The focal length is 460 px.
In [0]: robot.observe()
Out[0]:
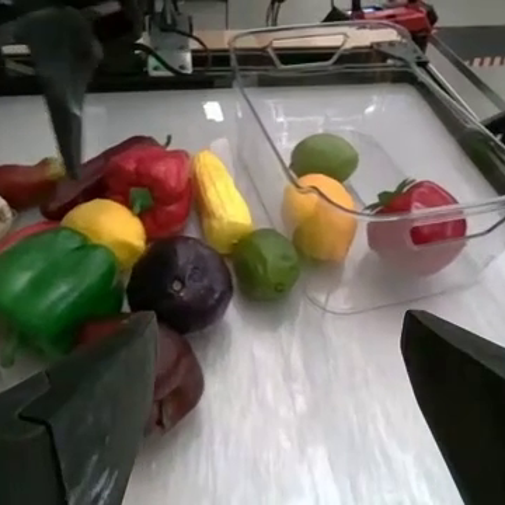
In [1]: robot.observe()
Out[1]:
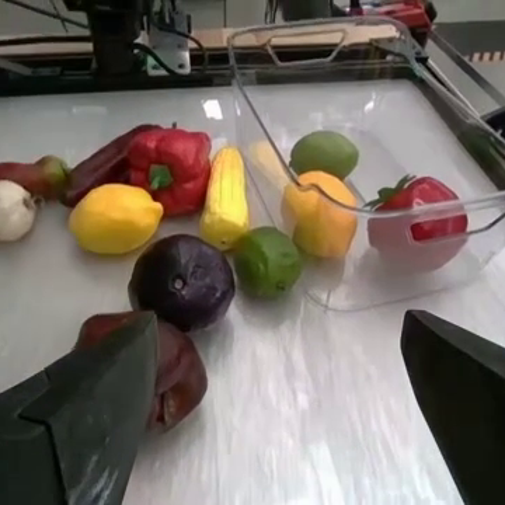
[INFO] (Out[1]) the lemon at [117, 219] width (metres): 0.069
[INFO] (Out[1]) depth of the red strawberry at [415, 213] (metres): 0.255
